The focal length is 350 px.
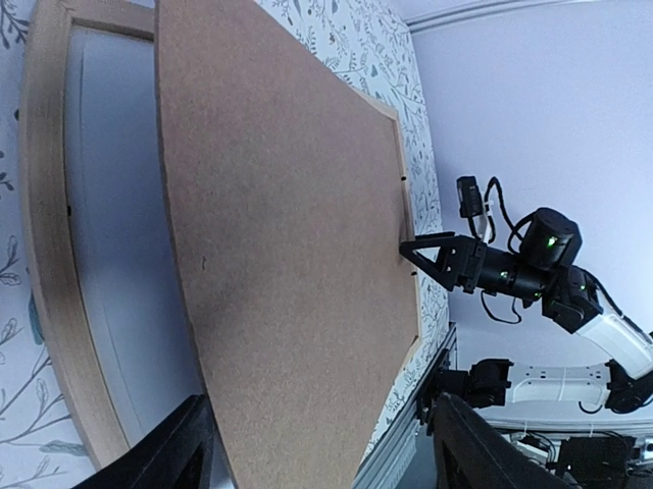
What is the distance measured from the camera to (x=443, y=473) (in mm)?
80

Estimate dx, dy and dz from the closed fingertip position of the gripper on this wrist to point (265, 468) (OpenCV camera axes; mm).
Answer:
(-26, 50, 38)

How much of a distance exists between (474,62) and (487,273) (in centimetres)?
53.9

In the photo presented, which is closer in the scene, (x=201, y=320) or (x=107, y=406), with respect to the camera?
(x=201, y=320)

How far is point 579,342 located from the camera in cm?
62.1

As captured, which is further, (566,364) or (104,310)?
(566,364)

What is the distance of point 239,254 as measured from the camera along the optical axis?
0.443ft

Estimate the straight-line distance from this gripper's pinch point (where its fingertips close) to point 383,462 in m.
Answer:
0.430

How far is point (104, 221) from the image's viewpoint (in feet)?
0.504

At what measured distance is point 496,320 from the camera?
0.726 meters

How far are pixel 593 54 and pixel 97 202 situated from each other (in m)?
0.881

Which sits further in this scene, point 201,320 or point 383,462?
point 383,462

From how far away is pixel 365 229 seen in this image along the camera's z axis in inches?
12.29

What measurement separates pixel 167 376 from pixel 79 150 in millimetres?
133

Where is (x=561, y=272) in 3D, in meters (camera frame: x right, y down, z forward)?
(0.307, 0.042, 0.375)

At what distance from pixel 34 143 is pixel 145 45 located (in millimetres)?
94

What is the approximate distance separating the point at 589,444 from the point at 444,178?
0.783 m

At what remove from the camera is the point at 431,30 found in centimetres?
70.7

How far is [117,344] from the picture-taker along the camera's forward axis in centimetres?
15.3

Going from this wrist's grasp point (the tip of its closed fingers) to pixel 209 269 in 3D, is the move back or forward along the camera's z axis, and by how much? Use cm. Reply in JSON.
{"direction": "forward", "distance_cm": 2.4}

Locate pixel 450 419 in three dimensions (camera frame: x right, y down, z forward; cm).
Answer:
(3.4, 4.8, 8.1)

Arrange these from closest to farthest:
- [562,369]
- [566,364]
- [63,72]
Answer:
[63,72] → [562,369] → [566,364]

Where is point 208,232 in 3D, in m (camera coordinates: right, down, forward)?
(-0.041, -0.003, 0.119)

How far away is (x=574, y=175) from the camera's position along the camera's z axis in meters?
0.597

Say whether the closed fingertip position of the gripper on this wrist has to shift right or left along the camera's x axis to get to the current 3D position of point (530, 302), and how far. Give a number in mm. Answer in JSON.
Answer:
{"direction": "right", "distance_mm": 282}

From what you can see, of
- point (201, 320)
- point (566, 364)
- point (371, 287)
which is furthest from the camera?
point (566, 364)

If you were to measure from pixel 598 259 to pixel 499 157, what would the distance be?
0.319 metres
